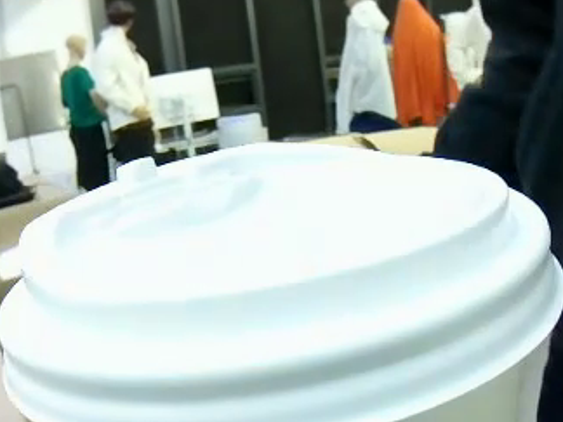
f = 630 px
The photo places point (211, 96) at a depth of 5.24 m.
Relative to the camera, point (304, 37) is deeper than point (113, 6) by 2.58 m.
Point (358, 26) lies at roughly 3.64 m from the camera.
